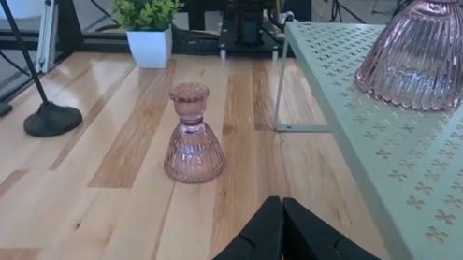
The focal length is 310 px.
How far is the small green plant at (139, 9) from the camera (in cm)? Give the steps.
True size ≈ 10.8 cm
Edges: (112, 9), (179, 9)
Size in the image = 179 - 112 = 67 px
Distance = focal length * true size / size in the image = 310 * 10.8 / 67 = 50.0 cm
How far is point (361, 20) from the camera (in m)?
4.084
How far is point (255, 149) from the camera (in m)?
0.375
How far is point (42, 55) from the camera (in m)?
0.536
